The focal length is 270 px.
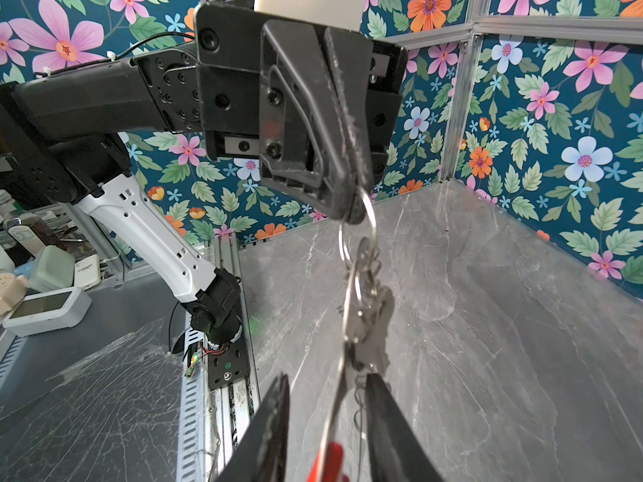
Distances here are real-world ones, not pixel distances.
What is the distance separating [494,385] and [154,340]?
62.8cm

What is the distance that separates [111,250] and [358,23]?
781mm

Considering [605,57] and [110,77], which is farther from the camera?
[605,57]

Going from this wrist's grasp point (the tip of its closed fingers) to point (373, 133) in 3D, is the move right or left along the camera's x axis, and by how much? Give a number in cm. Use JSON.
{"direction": "right", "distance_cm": 2.9}

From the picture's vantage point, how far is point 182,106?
20.7cm

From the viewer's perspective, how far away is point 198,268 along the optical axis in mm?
423

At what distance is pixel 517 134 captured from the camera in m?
0.667

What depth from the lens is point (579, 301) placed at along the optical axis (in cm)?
52.0

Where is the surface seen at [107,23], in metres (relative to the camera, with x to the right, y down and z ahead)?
(-0.376, -0.359, 0.473)

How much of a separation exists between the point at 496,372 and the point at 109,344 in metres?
0.730

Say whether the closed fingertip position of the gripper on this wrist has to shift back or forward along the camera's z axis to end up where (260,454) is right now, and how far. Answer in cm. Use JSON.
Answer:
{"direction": "back", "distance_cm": 3.5}

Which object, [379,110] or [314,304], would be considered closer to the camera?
[379,110]

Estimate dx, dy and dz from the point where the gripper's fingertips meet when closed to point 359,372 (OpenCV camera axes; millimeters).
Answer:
(13, -3, 3)

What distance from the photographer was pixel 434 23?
0.655 m

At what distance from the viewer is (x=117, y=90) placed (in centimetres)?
21.7

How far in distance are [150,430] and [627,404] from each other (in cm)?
72.7

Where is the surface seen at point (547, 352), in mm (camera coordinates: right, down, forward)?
(385, 179, 460)

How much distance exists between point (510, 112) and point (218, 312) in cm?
79.5

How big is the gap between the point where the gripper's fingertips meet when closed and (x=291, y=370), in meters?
0.432

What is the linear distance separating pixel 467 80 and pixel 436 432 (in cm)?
80.3

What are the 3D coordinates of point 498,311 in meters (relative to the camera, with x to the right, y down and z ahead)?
(0.345, 0.128, 0.525)

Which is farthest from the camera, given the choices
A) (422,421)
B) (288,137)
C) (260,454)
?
(422,421)

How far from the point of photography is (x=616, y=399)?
39.9 cm

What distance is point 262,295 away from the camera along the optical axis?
619 mm

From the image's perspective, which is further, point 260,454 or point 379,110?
point 379,110

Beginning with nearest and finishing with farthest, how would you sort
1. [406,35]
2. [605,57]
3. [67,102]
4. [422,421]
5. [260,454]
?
1. [260,454]
2. [67,102]
3. [422,421]
4. [605,57]
5. [406,35]

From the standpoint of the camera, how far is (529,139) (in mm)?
640
